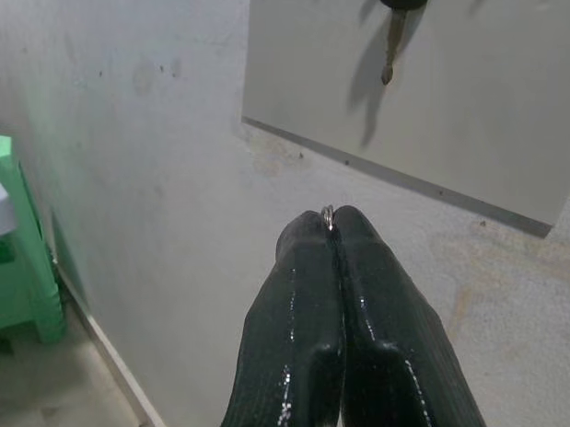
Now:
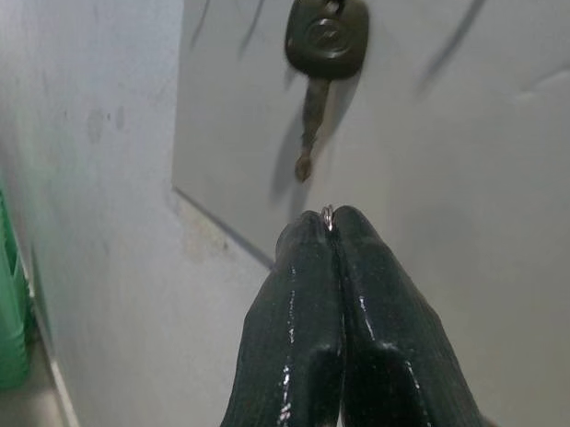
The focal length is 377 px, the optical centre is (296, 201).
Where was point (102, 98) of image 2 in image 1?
[152, 52]
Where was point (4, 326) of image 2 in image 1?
[40, 285]
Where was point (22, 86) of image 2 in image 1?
[34, 53]
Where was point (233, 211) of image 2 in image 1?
[310, 125]
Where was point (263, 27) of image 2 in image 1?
out of view
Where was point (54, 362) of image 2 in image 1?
[90, 316]
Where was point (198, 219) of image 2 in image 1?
[271, 140]
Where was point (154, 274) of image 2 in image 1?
[220, 199]
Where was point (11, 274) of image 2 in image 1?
[40, 238]
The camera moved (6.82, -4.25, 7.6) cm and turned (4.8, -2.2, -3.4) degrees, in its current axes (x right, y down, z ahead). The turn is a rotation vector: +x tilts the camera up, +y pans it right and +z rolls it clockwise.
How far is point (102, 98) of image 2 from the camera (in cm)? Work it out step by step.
In image 1: (152, 52)
Lens distortion: small
With the camera's turn undone = (152, 52) rotated by (-4.8, 2.2, 3.4) degrees = (180, 82)
Shift in x = 180 - 102 = 78 px
Pixels from centre = 180 - 296 = -116 px
Depth = (focal length × move right - pixels from centre × move ahead) / shift = (377 × 6.82 - (-116) × 7.6) / 78 = (2571.14 - (-881.6)) / 78 = 3452.74 / 78 = 44.3 cm
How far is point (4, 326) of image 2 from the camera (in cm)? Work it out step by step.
In image 1: (40, 285)
Lens distortion: small
With the camera's turn undone = (40, 285) rotated by (-4.8, 2.2, 3.4) degrees = (50, 301)
Shift in x = 50 - 4 = 46 px
Pixels from centre = 50 - 296 = -246 px
Depth = (focal length × move right - pixels from centre × move ahead) / shift = (377 × 6.82 - (-246) × 7.6) / 46 = (2571.14 - (-1869.6)) / 46 = 4440.74 / 46 = 96.5 cm
